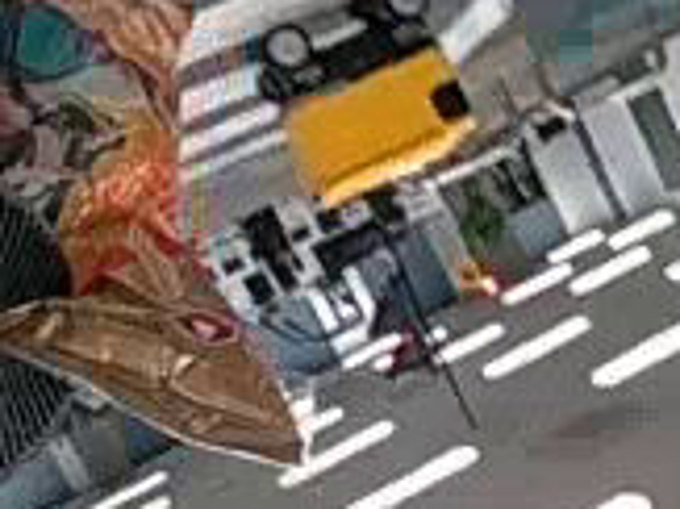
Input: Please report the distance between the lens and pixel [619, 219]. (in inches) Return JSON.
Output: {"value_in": 535}
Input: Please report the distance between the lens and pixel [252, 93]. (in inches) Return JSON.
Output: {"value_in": 180}
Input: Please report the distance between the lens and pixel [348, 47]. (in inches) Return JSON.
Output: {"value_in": 150}
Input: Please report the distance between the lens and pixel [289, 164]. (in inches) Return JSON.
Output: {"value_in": 288}
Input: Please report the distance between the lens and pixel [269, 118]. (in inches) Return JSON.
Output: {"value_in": 211}
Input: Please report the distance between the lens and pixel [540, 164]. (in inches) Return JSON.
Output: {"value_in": 549}
